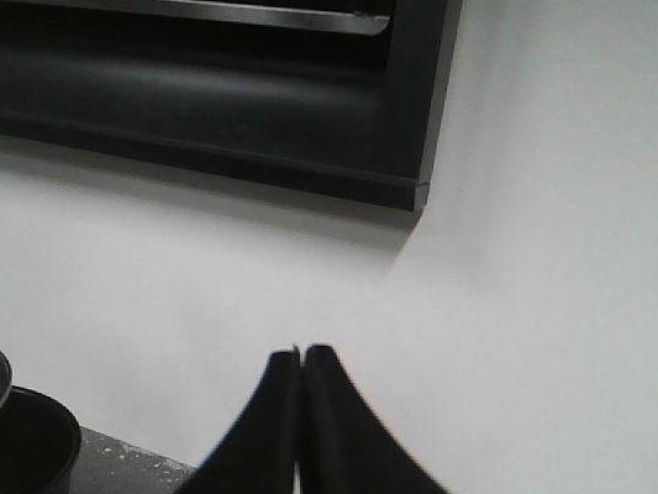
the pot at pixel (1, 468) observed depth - 40.0 centimetres
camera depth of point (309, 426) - 9.3 centimetres
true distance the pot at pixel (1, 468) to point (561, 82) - 46.4 centimetres
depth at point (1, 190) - 62.1 centimetres
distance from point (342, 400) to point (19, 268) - 63.1 centimetres
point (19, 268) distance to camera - 63.1 centimetres
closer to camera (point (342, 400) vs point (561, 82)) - Point (342, 400)
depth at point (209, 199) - 54.7 centimetres
